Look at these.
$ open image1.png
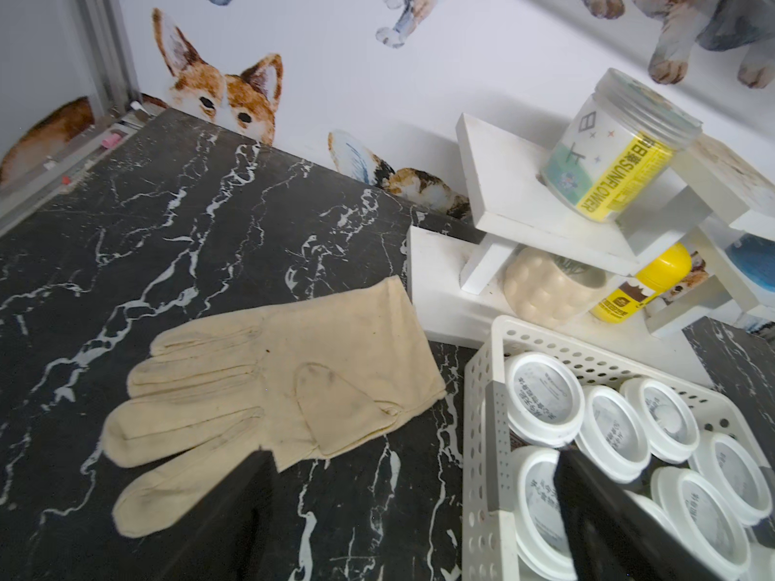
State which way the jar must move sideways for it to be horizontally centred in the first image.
left

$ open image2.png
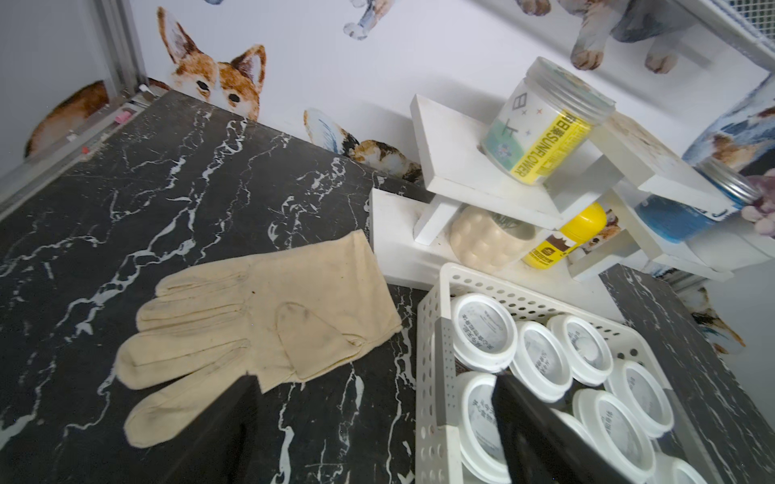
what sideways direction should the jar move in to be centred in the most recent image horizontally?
left

